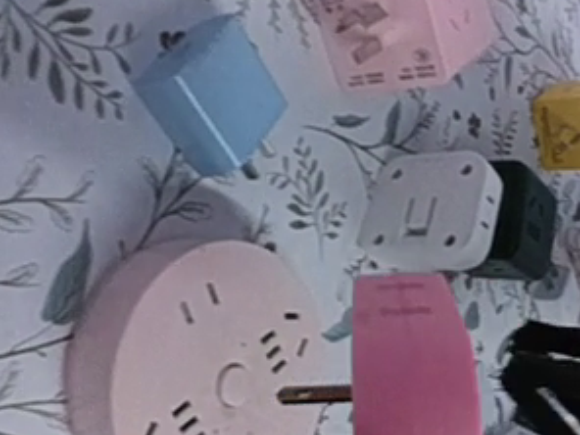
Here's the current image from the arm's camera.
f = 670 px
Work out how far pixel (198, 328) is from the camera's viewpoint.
21.6 cm

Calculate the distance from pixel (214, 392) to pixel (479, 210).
14.2 cm

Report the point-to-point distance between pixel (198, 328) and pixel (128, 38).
10.3 cm

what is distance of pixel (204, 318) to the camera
21.9 cm

